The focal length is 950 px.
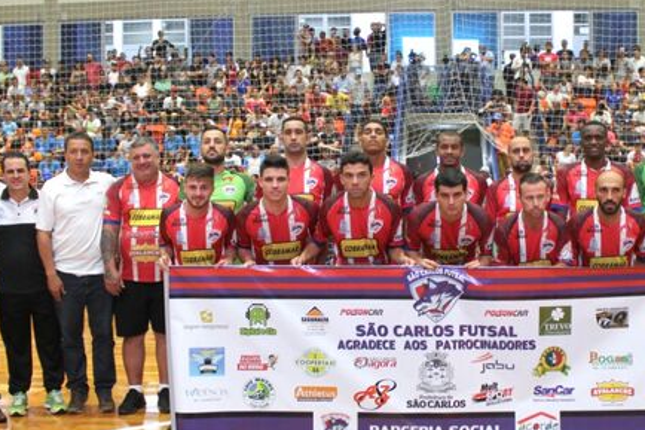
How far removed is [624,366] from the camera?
17.7 feet

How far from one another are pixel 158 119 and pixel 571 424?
1411 centimetres

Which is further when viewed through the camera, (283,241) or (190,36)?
(190,36)

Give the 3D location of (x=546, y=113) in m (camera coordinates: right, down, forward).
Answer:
(4.16, -1.88, 17.42)

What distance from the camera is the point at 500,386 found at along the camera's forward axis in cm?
544

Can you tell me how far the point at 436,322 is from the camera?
5.45 meters

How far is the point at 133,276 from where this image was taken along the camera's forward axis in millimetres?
6284

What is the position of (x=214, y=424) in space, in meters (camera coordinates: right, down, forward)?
(-0.62, 1.22, 5.58)

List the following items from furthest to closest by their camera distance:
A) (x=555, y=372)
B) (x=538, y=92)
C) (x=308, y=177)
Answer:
(x=538, y=92)
(x=308, y=177)
(x=555, y=372)

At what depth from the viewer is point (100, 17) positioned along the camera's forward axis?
24815mm

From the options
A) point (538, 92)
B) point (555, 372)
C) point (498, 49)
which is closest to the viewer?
point (555, 372)

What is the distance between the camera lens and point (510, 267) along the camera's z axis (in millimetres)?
5440

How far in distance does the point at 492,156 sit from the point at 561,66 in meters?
4.33

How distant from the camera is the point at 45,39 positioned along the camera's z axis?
2523 centimetres

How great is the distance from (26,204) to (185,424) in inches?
76.0

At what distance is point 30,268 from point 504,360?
317 cm

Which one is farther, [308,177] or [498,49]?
[498,49]

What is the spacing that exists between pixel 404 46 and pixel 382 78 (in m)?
4.24

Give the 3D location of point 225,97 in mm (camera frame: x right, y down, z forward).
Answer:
(-1946, -2359, 19193)

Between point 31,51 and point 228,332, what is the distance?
21658 mm

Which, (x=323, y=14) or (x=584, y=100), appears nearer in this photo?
(x=584, y=100)

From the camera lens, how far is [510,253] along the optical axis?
5687mm

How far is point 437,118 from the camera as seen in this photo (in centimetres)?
1644
